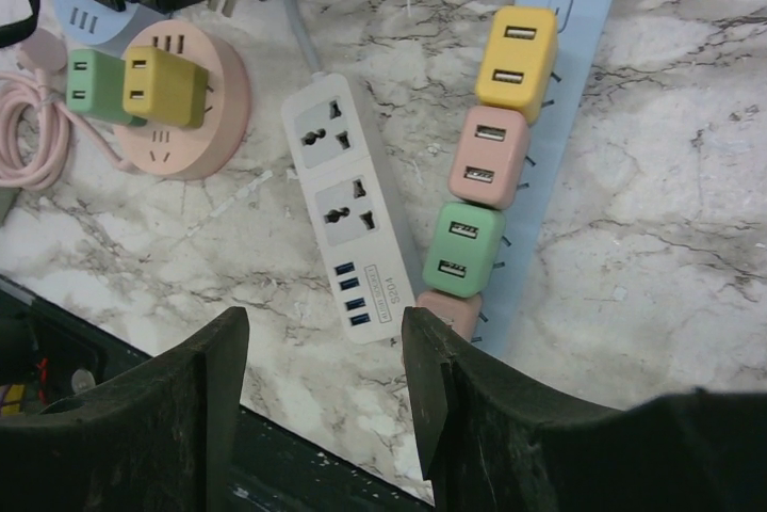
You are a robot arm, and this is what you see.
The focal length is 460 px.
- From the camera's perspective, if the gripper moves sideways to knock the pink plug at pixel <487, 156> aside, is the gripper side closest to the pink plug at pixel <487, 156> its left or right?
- right
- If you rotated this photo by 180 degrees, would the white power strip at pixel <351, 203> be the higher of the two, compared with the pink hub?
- yes
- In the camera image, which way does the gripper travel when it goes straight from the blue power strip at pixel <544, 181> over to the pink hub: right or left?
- left
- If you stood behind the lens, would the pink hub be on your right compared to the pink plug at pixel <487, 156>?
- no
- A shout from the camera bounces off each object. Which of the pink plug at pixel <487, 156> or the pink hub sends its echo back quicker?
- the pink plug
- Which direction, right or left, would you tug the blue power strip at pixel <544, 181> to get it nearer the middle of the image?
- left
